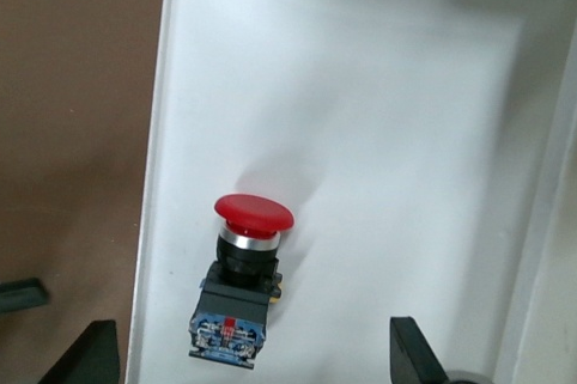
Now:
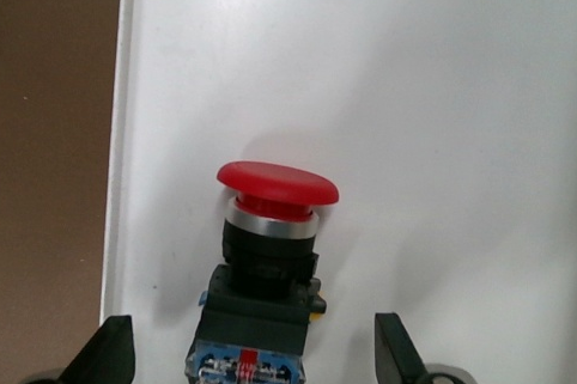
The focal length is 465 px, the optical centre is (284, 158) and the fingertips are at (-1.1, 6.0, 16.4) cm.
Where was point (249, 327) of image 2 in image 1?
[230, 304]
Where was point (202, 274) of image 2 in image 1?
[203, 266]
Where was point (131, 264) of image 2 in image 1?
[155, 257]
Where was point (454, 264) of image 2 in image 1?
[376, 267]
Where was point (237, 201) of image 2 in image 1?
[227, 223]
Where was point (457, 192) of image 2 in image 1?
[381, 219]
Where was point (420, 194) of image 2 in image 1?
[355, 219]
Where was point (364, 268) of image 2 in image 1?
[313, 267]
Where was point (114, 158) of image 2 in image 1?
[147, 186]
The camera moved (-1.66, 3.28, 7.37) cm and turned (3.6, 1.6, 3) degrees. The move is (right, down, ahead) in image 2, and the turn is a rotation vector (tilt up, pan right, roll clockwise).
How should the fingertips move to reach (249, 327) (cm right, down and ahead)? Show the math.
Same point in image 1: (230, 304)
Lens distortion: small
Corrected for the turn = (230, 304) rotated by (-3.6, -1.6, -3) degrees = (224, 340)
Parallax in x = 224 - 249 = -25 px
Pixels from centre = 224 - 284 = -60 px
Depth = (focal length * move right - pixels from centre * move ahead) / parallax = (465 * (-1.66) - (-60) * 7.37) / (-25) = (-771.9 - (-442.2)) / (-25) = -329.7 / (-25) = 13.2 cm
Right of the camera = (x - centre x) * depth / focal length = (249 - 284) * 13.2 / 465 = -1.0 cm
Down from the camera = (y - centre y) * depth / focal length = (327 - 158) * 13.2 / 465 = 4.8 cm
Offset = (right, down, depth) - fingertips = (-1.0, 4.8, 13.2) - (-1.1, 6.0, 16.4) = (0.1, -1.2, -3.2) cm
Would the fingertips close on that exact spot? maybe
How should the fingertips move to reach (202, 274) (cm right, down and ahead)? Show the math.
Same point in image 1: (203, 266)
Lens distortion: small
Corrected for the turn = (203, 266) rotated by (-3.6, -1.6, -3) degrees = (195, 302)
Parallax in y = 302 - 274 = 28 px
Pixels from centre = 302 - 158 = 144 px
Depth = (focal length * move down - pixels from centre * move ahead) / parallax = (465 * 3.28 - 144 * 7.37) / 28 = (1525.2 - 1061.28) / 28 = 463.92 / 28 = 16.6 cm
Right of the camera = (x - centre x) * depth / focal length = (202 - 284) * 16.6 / 465 = -2.9 cm
Down from the camera = (y - centre y) * depth / focal length = (274 - 158) * 16.6 / 465 = 4.1 cm
Offset = (right, down, depth) - fingertips = (-2.9, 4.1, 16.6) - (-1.1, 6.0, 16.4) = (-1.8, -1.9, 0.2) cm
Would the fingertips close on that exact spot? maybe
